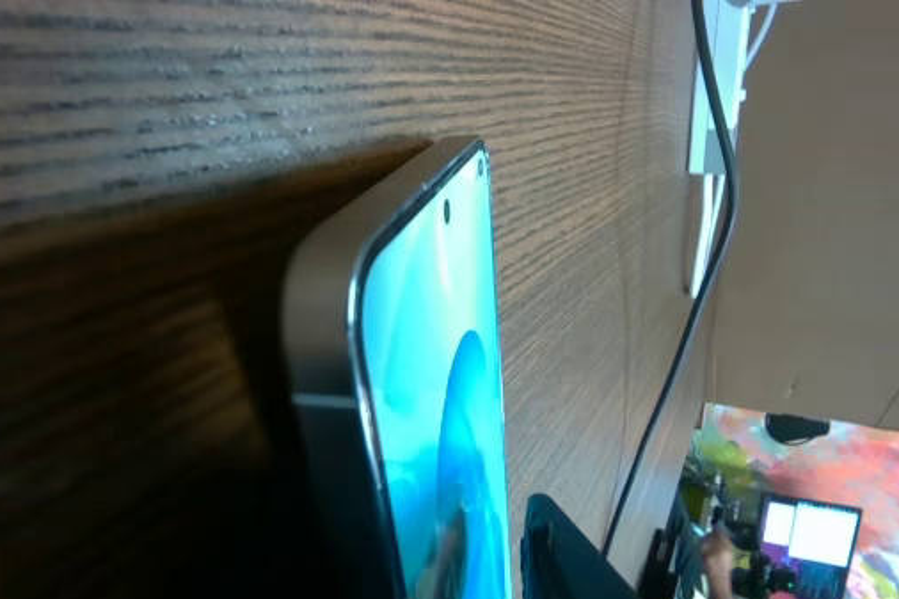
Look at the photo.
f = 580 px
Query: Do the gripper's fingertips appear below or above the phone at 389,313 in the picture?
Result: below
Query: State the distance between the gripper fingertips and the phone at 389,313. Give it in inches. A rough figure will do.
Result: 2 in
